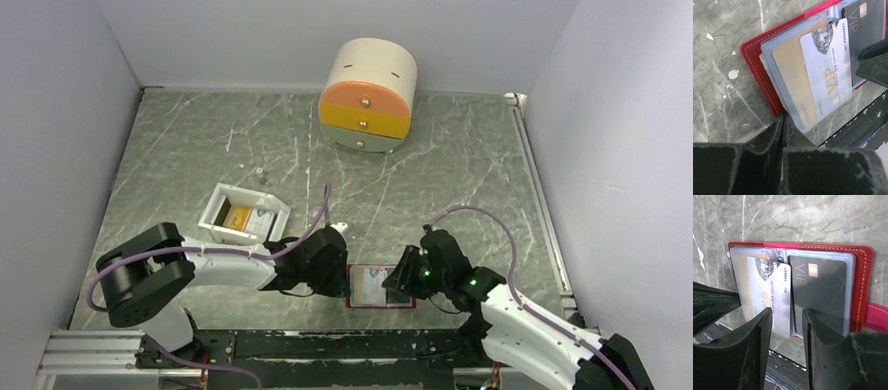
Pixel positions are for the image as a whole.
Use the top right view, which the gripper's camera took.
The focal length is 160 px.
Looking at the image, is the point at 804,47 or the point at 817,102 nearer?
the point at 804,47

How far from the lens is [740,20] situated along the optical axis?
108mm

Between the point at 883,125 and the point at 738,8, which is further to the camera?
the point at 883,125

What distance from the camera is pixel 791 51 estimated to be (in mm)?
120

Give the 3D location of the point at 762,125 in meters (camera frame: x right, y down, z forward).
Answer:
(-0.026, 0.026, 0.148)

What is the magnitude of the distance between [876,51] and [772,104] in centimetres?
11.6

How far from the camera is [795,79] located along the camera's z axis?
5.13 inches

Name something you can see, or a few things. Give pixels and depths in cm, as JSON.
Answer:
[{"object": "gold card", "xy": [787, 73], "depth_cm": 12.5}]

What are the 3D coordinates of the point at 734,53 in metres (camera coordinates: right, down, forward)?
(-0.040, -0.031, 0.114)

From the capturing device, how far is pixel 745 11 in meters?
0.107

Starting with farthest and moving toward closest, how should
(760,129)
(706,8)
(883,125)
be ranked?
(883,125) → (760,129) → (706,8)

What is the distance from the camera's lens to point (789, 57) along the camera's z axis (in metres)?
0.121

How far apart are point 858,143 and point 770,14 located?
8.91 inches

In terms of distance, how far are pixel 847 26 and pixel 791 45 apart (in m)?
0.061

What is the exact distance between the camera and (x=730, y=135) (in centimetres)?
13.5

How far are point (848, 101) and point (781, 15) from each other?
13.3 cm

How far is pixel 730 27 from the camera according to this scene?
106 millimetres

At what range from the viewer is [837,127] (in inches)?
8.22
